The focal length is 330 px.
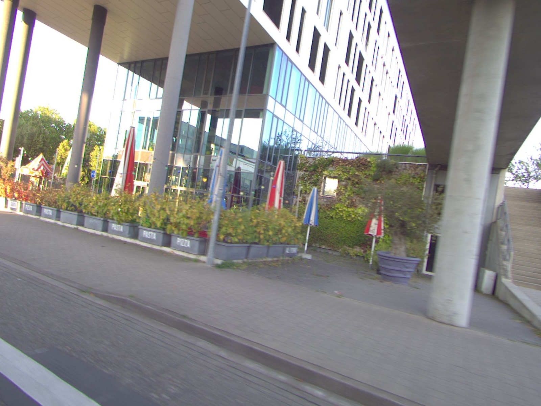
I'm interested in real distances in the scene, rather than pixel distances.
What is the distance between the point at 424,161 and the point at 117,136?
21080 millimetres

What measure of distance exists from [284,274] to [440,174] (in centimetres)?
1405

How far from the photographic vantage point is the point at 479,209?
5.60 metres

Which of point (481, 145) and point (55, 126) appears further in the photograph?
point (55, 126)

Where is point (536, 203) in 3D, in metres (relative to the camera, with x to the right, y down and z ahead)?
(16.68, 0.06, 21.42)

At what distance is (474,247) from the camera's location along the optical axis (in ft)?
18.4

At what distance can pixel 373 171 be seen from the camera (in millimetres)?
20016

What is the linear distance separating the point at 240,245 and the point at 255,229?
700 millimetres

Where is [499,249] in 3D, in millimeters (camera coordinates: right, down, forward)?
(9035, 1791, 13419)

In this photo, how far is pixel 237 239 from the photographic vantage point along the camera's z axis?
27.1 feet

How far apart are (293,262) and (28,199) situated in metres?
11.0

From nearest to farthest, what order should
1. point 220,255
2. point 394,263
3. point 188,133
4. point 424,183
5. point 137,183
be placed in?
1. point 220,255
2. point 394,263
3. point 424,183
4. point 188,133
5. point 137,183

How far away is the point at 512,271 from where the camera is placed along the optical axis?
12168mm

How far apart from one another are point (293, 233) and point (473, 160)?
628 cm

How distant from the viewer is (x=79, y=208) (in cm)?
1113

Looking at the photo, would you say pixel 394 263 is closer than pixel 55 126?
Yes

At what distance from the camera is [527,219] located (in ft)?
56.9

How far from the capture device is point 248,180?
19260 mm

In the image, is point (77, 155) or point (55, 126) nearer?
point (77, 155)

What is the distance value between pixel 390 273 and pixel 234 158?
11.4m

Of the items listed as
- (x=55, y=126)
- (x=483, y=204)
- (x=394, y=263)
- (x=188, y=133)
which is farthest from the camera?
(x=55, y=126)

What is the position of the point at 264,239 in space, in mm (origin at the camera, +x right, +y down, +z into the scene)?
(-169, 994, 9457)

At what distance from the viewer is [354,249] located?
66.6 feet
